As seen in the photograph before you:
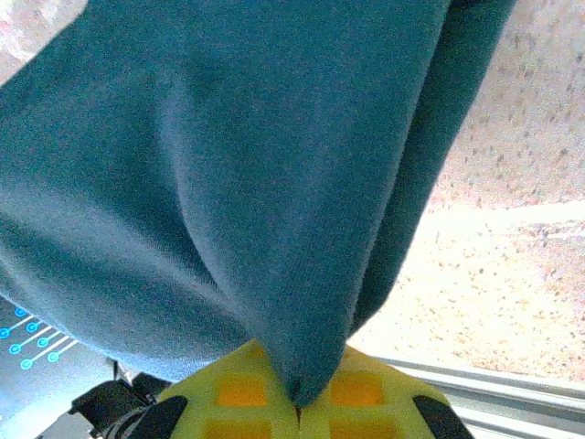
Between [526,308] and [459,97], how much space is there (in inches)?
5.60

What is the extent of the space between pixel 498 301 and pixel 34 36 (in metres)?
0.492

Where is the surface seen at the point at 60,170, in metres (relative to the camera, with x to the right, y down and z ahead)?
(-0.102, -0.023, 0.154)

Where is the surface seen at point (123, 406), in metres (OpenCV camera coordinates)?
(-0.220, 0.238, 0.459)

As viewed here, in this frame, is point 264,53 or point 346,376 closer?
point 346,376

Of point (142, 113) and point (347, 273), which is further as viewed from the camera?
point (142, 113)

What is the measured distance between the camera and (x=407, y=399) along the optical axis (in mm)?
61

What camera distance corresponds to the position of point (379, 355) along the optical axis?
297 millimetres

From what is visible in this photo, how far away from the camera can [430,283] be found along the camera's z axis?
23.8 cm

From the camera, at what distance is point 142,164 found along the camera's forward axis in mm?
149

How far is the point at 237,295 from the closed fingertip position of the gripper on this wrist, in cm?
2.4

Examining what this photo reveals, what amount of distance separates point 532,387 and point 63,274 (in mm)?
281

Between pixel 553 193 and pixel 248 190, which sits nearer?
pixel 248 190

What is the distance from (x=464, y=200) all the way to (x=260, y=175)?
5.21 inches

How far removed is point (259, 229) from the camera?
111mm

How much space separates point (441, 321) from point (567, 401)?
0.274 feet

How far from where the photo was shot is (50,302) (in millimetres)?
168

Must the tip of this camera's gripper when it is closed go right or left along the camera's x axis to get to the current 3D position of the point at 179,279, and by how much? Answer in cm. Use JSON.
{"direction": "left", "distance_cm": 4.4}

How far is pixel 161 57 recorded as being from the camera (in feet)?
0.590

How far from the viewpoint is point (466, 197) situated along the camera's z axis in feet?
0.653

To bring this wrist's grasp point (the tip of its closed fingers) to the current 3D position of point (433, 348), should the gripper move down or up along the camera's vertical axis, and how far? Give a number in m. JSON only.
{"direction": "down", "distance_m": 0.058}

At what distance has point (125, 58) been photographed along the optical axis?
0.621ft

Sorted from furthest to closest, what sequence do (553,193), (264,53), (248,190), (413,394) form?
1. (553,193)
2. (264,53)
3. (248,190)
4. (413,394)

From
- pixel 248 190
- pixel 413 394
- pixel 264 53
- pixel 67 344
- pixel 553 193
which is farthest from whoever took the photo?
pixel 67 344

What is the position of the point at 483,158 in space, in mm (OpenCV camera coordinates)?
(99, -34, 185)

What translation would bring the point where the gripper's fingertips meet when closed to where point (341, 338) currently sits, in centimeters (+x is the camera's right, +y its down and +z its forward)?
(0.9, -0.8, -1.2)

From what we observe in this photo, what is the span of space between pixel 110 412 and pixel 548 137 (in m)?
0.530
